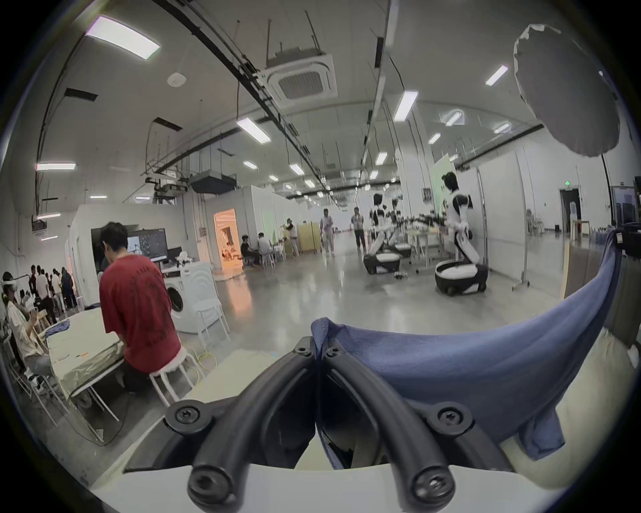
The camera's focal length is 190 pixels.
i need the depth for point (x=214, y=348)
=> 5.5 ft
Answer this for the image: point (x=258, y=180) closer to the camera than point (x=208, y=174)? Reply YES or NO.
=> NO
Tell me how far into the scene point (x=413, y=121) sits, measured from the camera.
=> 15.3 ft
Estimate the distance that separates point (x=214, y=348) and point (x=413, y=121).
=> 24.4 ft
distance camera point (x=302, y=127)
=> 20.2 ft
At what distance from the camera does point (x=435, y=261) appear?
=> 12.3 ft
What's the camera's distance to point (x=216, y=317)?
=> 7.6 ft
